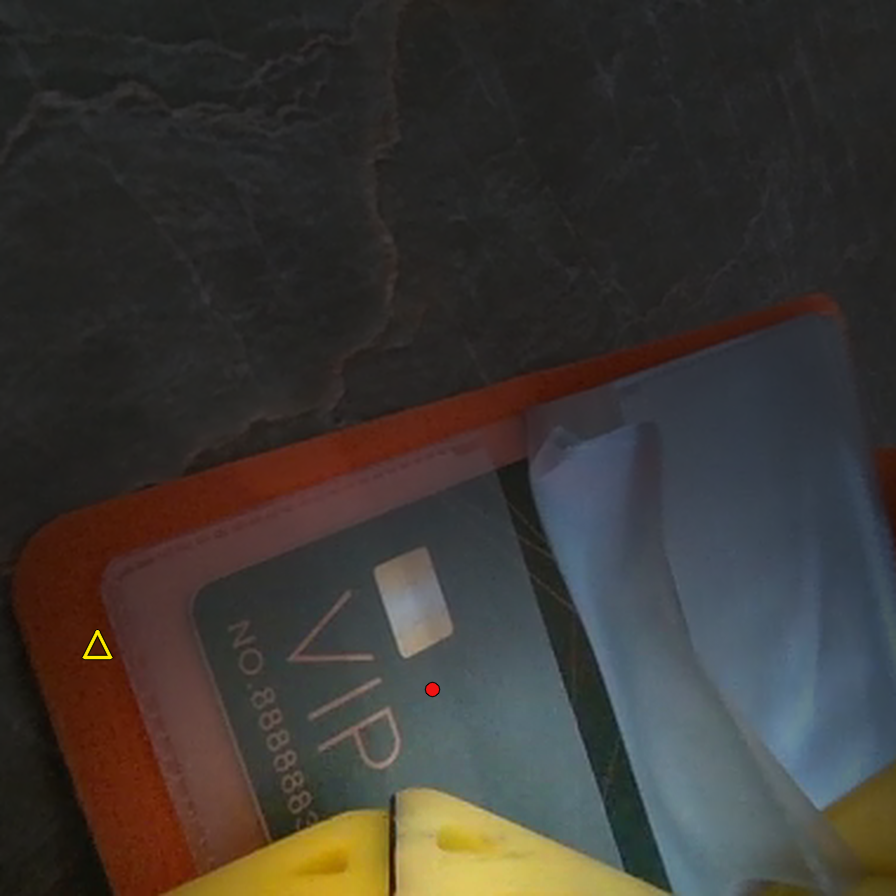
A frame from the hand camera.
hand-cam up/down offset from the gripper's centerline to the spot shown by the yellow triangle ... 23 mm up
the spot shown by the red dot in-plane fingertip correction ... 3 mm to the right; 5 mm up
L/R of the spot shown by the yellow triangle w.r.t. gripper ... left
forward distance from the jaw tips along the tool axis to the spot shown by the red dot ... 19 mm
